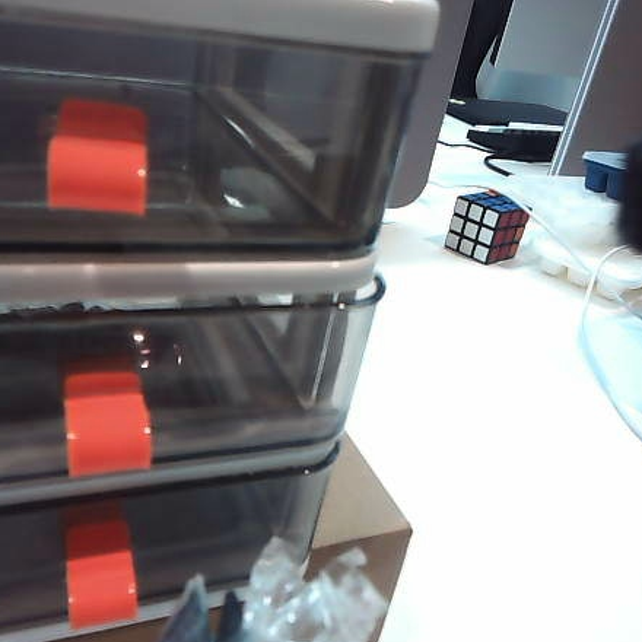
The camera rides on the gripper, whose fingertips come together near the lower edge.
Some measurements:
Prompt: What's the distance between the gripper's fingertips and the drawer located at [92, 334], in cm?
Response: Around 7.1 cm.

